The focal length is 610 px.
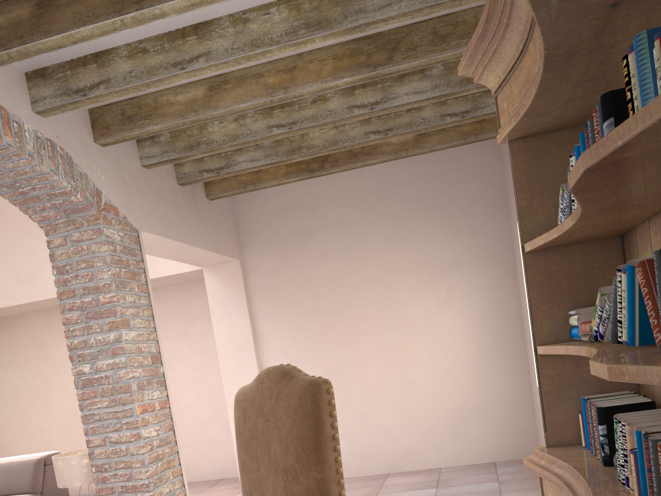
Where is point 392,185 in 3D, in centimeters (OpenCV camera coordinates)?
(56, -54, 587)

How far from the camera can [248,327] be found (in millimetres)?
5926

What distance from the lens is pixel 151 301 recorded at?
4174 mm

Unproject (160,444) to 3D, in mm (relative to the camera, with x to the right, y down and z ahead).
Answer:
(-1112, 1247, 3810)

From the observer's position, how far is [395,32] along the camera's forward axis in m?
3.66

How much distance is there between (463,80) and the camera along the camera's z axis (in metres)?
4.09

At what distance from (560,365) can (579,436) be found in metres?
0.21

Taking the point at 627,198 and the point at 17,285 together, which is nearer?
the point at 627,198

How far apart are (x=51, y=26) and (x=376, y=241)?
3.46 metres

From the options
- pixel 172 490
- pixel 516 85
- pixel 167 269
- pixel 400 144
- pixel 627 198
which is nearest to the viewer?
pixel 627 198

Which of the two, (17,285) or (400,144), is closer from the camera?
(400,144)

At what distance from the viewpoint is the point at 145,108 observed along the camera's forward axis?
3.95m

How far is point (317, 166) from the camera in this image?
17.6 feet

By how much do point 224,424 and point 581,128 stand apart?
5.71 metres

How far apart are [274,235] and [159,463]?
2.80 metres

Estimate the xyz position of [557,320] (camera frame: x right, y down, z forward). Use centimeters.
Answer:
(63, 20, 169)

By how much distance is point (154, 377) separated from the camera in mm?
3972

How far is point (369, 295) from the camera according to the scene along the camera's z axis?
5.78 m

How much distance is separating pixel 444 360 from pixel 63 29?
155 inches

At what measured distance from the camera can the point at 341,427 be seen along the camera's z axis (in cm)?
568

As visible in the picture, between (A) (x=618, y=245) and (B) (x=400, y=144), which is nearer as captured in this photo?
(A) (x=618, y=245)

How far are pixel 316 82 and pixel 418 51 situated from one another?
22.6 inches

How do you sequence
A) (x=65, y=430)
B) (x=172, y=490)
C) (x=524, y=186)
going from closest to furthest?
1. (x=524, y=186)
2. (x=172, y=490)
3. (x=65, y=430)
